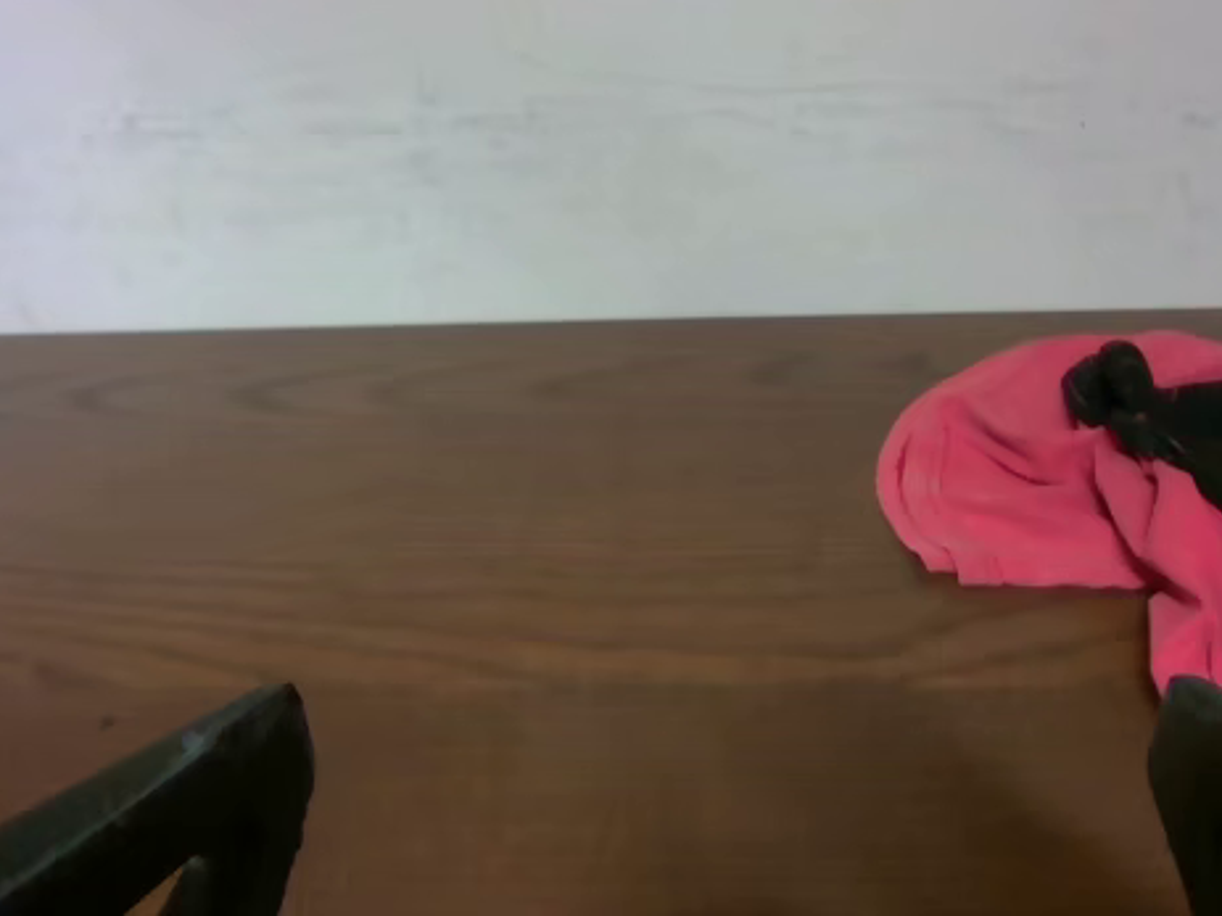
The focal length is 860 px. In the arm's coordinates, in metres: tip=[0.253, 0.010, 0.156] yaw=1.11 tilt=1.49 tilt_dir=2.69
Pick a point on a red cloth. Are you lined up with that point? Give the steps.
Red cloth: at (1022, 505)
Spot straight below the gripper: below the picture
Error right in the picture ~ 0.126 m
Error up in the picture ~ 0.267 m
Picture right, in the arm's axes = (cos(yaw), sin(yaw)) = (cos(1.11), sin(1.11)) = (0.445, 0.896)
Picture up, in the arm's axes = (-sin(yaw), cos(yaw)) = (-0.896, 0.445)
Move = error right * picture right + error up * picture up = 0.126 * (0.445, 0.896) + 0.267 * (-0.896, 0.445) = (-0.183, 0.232) m
New position = tip + move = (0.253, 0.010) + (-0.183, 0.232) = (0.070, 0.242) m
Distance to move = sqrt((-0.183)**2 + 0.232**2) = 0.295 m
Lined up (within 0.02 m)? 0.295 >= 0.02, so no
